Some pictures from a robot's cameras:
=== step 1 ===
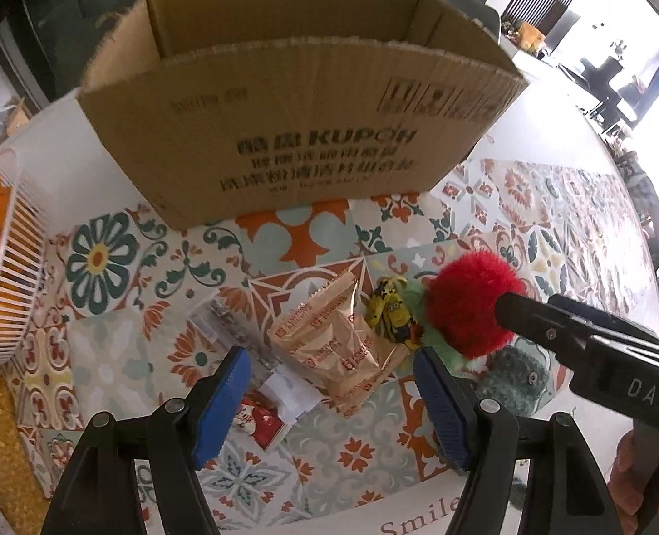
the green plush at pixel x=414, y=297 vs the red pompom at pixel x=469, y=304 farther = green plush
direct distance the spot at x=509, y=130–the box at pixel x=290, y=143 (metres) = 0.367
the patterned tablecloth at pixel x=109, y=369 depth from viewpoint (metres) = 0.162
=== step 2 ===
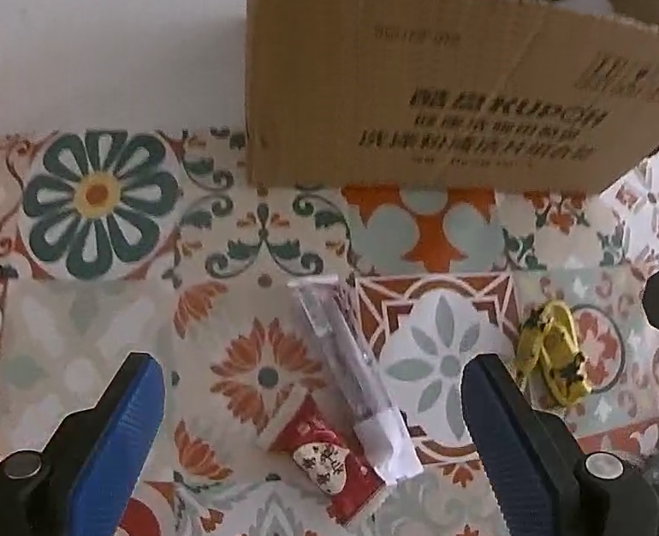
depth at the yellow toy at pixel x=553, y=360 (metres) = 0.259
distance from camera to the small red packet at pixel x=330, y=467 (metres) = 0.220
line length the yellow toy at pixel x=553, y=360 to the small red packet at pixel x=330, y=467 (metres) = 0.129
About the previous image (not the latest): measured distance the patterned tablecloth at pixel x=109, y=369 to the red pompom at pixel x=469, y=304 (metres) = 0.273
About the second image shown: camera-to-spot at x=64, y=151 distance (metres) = 0.274
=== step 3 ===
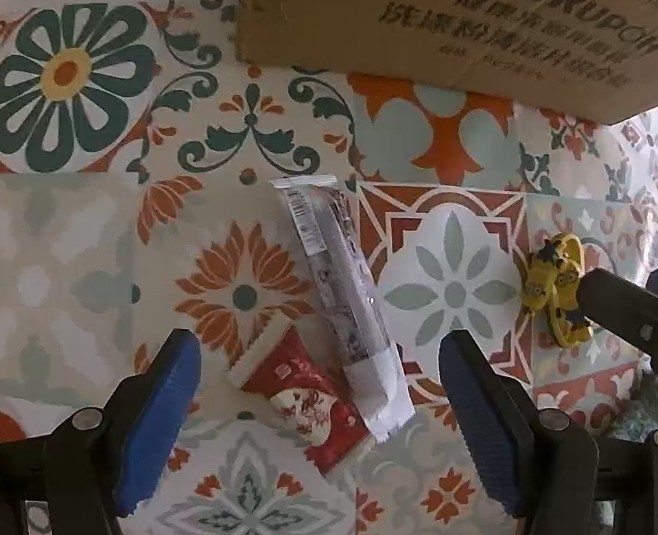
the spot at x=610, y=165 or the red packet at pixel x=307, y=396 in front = red packet at pixel x=307, y=396
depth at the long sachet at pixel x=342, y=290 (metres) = 0.156
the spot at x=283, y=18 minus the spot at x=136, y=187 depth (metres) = -0.024
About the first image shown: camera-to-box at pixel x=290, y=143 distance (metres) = 0.138
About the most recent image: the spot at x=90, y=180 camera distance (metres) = 0.156
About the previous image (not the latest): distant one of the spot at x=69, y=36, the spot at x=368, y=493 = spot at x=69, y=36
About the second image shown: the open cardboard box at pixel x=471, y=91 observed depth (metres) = 0.207
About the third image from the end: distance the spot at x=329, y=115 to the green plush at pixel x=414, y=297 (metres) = 0.133
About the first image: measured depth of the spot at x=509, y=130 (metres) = 0.316
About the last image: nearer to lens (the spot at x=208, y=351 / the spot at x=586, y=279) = spot at x=586, y=279
